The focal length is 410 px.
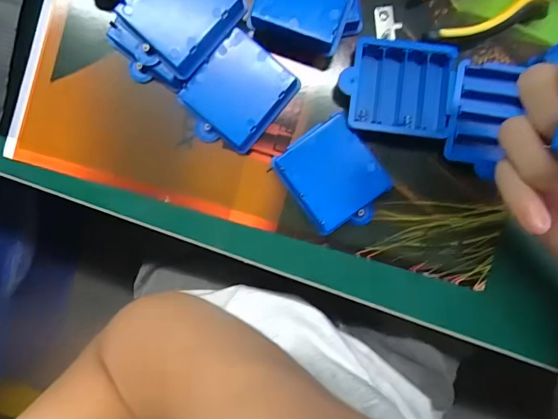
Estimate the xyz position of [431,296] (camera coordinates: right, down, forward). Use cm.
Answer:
(11.6, 6.6, 31.4)

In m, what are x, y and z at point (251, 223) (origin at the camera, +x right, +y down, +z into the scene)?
(-0.020, 0.011, 0.311)

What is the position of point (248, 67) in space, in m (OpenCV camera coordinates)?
(-0.022, -0.100, 0.292)

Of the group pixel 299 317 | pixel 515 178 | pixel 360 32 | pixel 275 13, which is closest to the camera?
pixel 515 178

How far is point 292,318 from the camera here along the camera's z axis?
0.41m

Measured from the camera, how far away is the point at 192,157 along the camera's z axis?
31.1cm

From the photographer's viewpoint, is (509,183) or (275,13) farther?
(275,13)

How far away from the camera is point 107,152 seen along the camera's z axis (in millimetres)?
316

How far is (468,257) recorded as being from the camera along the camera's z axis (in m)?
0.31

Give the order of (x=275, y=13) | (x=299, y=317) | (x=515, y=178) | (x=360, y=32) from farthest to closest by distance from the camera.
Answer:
1. (x=299, y=317)
2. (x=360, y=32)
3. (x=275, y=13)
4. (x=515, y=178)

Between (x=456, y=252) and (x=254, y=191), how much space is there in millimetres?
158

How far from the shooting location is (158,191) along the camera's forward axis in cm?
31.3

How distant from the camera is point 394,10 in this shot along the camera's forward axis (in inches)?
11.97

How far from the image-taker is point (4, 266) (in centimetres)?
81.2

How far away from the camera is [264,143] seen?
30.9cm

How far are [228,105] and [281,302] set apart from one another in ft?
0.69

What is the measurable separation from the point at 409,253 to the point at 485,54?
158 millimetres

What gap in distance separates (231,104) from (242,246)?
0.10m

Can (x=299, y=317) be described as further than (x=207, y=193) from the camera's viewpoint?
Yes

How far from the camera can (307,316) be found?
403 mm

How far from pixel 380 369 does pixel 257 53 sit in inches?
12.35

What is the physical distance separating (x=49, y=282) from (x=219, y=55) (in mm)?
896
